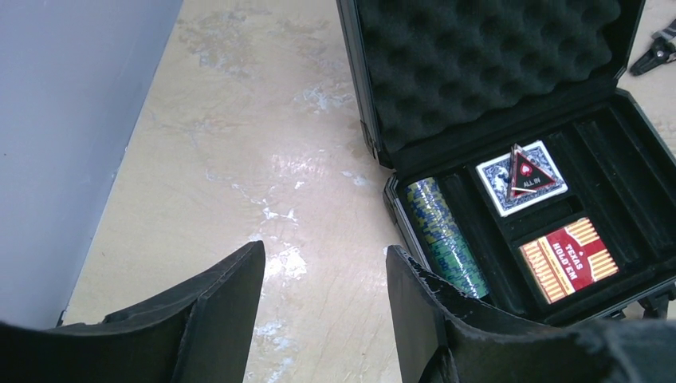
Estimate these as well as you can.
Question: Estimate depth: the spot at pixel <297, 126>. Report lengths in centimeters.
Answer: ~43.6 cm

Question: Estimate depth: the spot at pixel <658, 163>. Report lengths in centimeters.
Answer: ~39.6 cm

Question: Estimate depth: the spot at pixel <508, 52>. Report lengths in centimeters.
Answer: ~35.8 cm

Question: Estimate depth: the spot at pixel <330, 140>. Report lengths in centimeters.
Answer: ~43.2 cm

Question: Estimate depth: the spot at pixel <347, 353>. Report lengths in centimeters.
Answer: ~36.8 cm

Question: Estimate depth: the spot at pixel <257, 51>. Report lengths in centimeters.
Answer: ~46.3 cm

